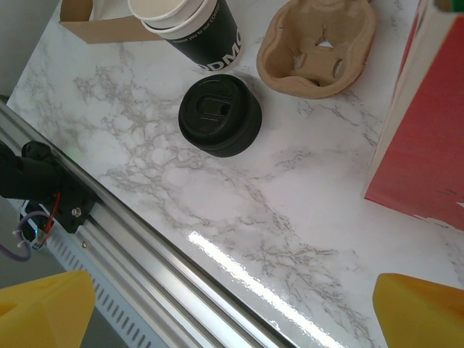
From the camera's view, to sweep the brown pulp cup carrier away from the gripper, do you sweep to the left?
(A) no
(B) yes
(A) no
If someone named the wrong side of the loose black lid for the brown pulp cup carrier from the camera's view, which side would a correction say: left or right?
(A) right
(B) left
(A) right
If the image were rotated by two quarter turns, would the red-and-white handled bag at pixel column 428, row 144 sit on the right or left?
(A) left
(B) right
(A) left
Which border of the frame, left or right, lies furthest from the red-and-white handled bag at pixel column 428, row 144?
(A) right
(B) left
(B) left
